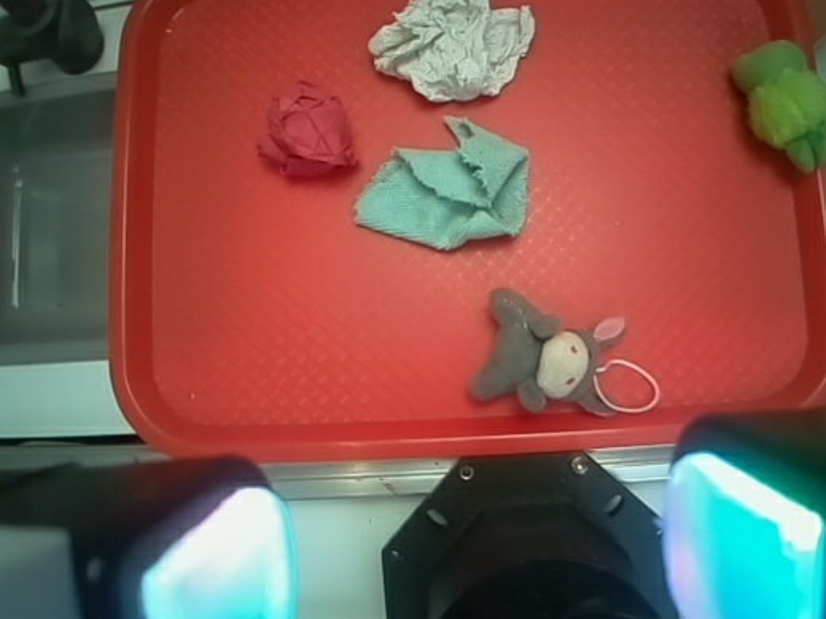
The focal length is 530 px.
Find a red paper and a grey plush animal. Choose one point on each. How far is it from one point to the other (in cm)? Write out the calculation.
Red paper: pixel (309, 131), depth ≈ 24.9 cm
Grey plush animal: pixel (549, 358), depth ≈ 24.5 cm
Difference in the image plane ≈ 15.8 cm
Depth difference = 24.9 − 24.5 = 0.4 cm
Distance = √(difference in the image plane² + depth difference²) = √(15.8² + 0.4²) = 15.8 cm
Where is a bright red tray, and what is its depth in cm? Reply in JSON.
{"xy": [685, 315], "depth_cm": 27.9}
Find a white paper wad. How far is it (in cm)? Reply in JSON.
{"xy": [452, 38], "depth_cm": 26.6}
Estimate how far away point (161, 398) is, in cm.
27.1
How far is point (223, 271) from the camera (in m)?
0.278
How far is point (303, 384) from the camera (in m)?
0.274
